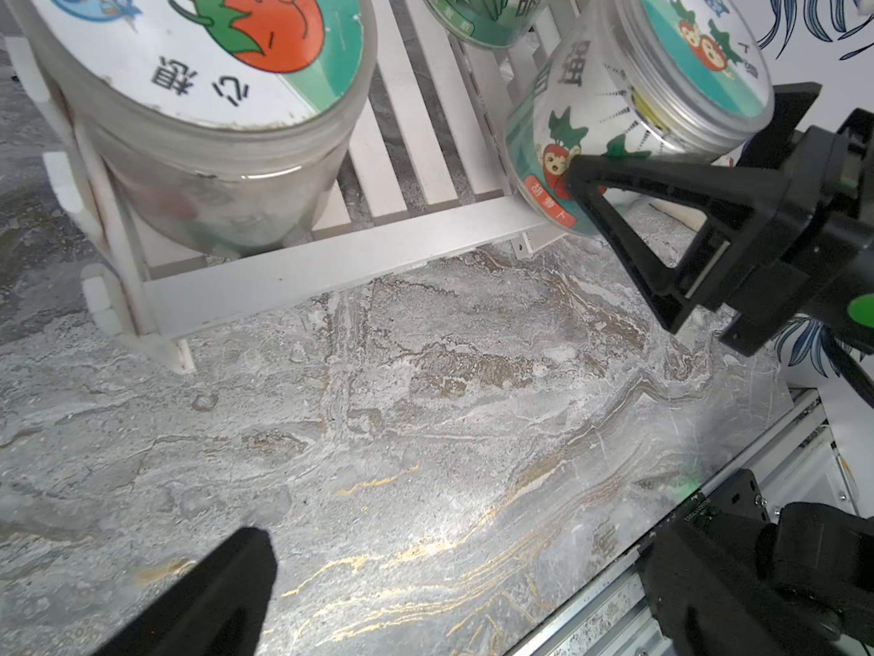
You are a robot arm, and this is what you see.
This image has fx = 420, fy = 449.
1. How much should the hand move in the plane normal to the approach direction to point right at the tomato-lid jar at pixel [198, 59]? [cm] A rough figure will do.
6 to the left, 9 up
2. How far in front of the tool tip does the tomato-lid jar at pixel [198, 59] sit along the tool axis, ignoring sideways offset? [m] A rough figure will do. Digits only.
0.05
